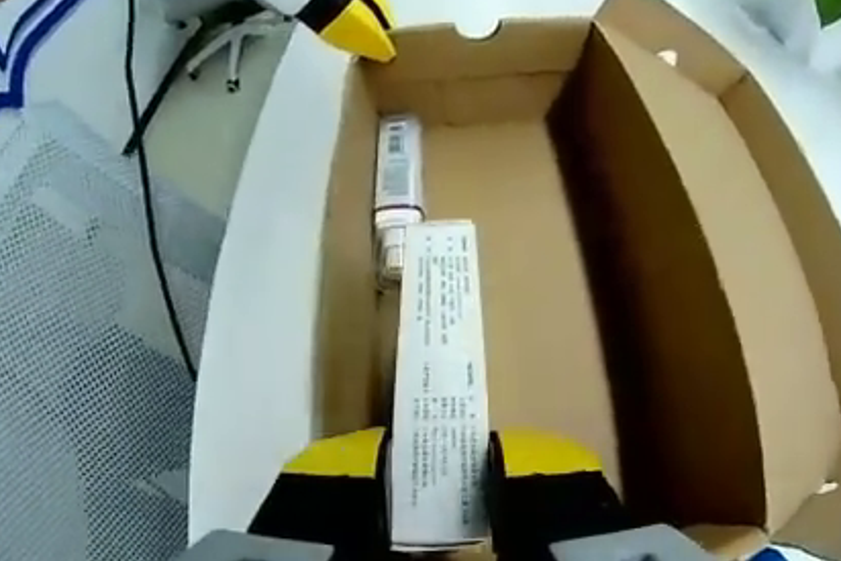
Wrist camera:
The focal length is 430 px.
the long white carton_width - 2.6 cm
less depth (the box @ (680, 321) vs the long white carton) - The long white carton
